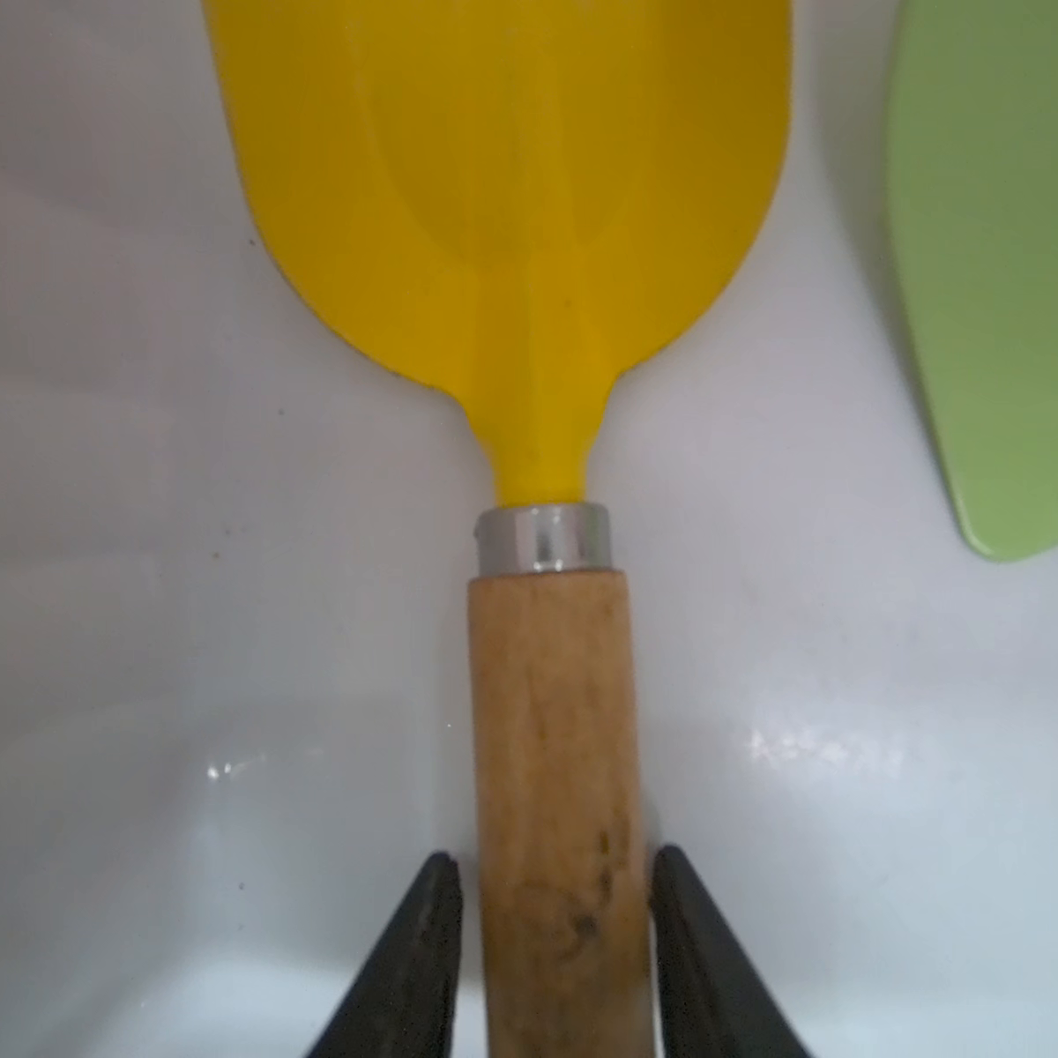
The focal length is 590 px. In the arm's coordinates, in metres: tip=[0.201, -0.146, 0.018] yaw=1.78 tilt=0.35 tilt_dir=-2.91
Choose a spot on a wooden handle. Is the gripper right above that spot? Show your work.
Wooden handle: at (562, 857)
Going straight down, the gripper lands at: (557, 876)
Offset right in the picture ~ 0.001 m
Offset up in the picture ~ 0.017 m
Picture right, in the arm's axes = (cos(yaw), sin(yaw)) = (cos(1.78), sin(1.78)) = (-0.208, 0.978)
Picture up, in the arm's axes = (-sin(yaw), cos(yaw)) = (-0.978, -0.208)
Move = offset right * picture right + offset up * picture up = 0.001 * (-0.208, 0.978) + 0.017 * (-0.978, -0.208) = (-0.017, -0.003) m
Target = tip + move = (0.201, -0.146) + (-0.017, -0.003) = (0.184, -0.149) m
Distance to move = sqrt((-0.017)**2 + (-0.003)**2) = 0.017 m
Lined up (within 0.02 m)? 0.017 < 0.02, so yes
